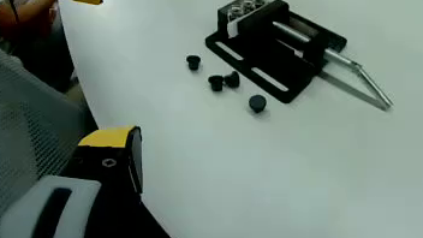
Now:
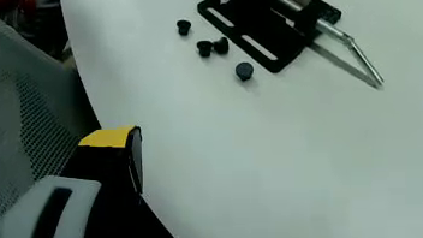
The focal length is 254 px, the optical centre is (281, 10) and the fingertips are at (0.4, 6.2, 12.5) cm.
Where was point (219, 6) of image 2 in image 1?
[227, 40]
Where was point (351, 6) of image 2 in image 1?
[355, 33]
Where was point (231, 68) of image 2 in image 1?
[244, 100]
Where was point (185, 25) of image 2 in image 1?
[195, 60]
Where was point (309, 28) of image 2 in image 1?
[317, 57]
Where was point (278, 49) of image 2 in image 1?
[288, 80]
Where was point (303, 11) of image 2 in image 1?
[311, 42]
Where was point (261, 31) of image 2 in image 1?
[270, 63]
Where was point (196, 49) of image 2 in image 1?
[208, 84]
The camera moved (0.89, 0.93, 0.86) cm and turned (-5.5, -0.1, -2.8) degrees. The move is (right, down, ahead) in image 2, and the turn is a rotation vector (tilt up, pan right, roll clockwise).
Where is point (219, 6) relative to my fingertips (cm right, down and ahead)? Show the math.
Match in image 1: (227, 40)
Lens distortion: small
Without the rotation = (227, 40) rotated by (5.5, 0.1, 2.8) degrees = (227, 13)
Shift in x = 227 - 219 = 8 px, too small to triangulate
Depth ≈ 33.1 cm
Right of the camera = (x - centre x) · depth / focal length = (219 - 281) · 33.1 / 254 = -8.1 cm
Down from the camera = (y - centre y) · depth / focal length = (6 - 10) · 33.1 / 254 = -0.5 cm
From the fingertips = (right, down, depth) - fingertips = (-8.1, -0.5, 33.1) - (0.4, 6.2, 12.5) = (-8.5, -6.7, 20.6) cm
Between the fingers? no
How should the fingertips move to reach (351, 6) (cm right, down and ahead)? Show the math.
Match in image 1: (355, 33)
Lens distortion: small
Without the rotation = (355, 33) rotated by (5.5, 0.1, 2.8) degrees = (355, 12)
Shift in y = 12 - 6 = 6 px, too small to triangulate
Depth ≈ 36.4 cm
Right of the camera ≈ 10.3 cm
Down from the camera ≈ -0.6 cm
From the fingertips = (right, down, depth) - fingertips = (10.3, -0.6, 36.4) - (0.4, 6.2, 12.5) = (9.9, -6.8, 23.9) cm
Between the fingers? no
